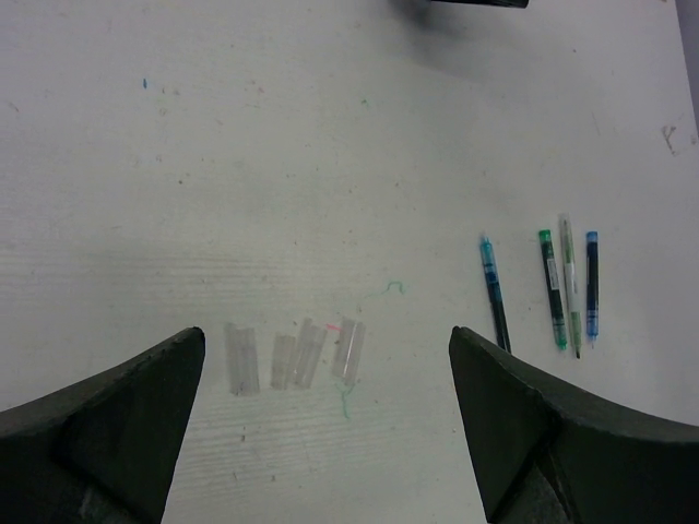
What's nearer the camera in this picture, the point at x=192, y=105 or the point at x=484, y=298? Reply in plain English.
The point at x=192, y=105 is closer.

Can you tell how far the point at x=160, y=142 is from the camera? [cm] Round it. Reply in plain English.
Close to 26cm.

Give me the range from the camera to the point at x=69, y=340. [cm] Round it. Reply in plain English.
Depth: 22cm.

